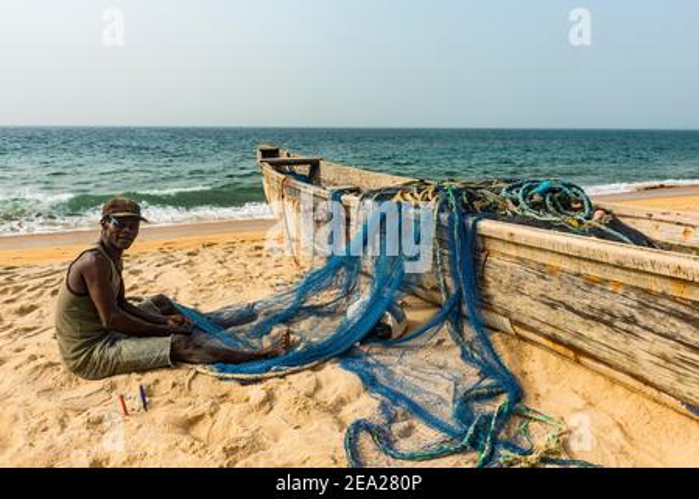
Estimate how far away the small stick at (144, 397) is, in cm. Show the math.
Endpoints: (140, 384), (146, 411)
Actual size ≈ 17.1 cm
Size in pixels = √((146 − 140)² + (411 − 384)²) = 28 px
Focal length ≈ 500 px
Depth = focal length × actual size ÷ size in pixels = 500 × 17.1 ÷ 28 = 305.4 cm
